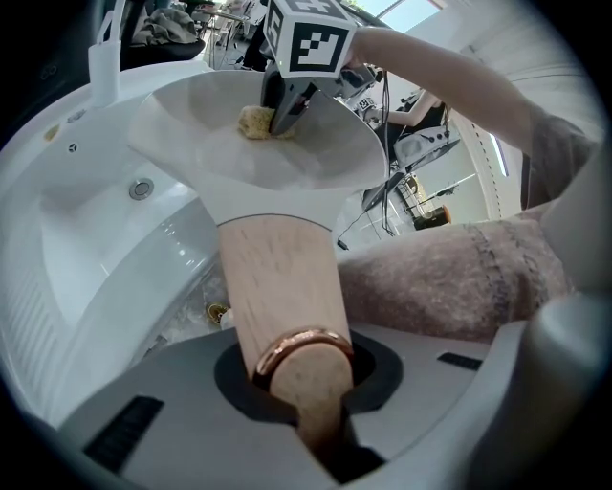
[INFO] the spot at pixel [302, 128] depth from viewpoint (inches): 9
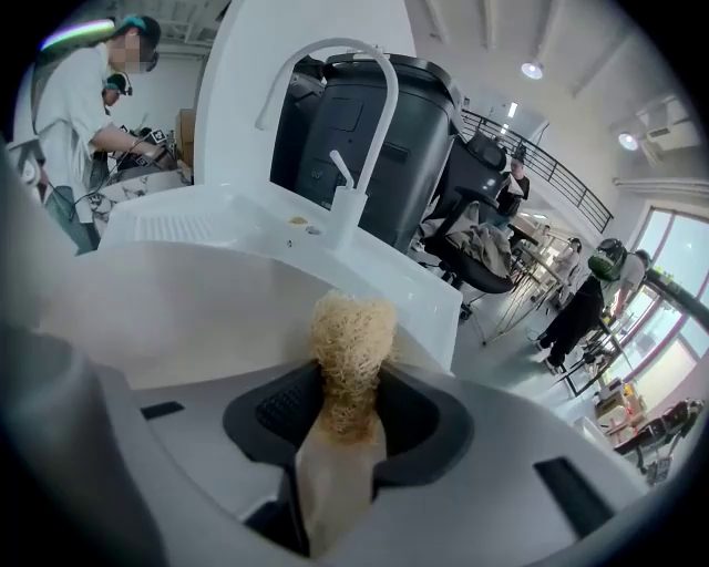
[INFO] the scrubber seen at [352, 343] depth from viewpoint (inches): 3
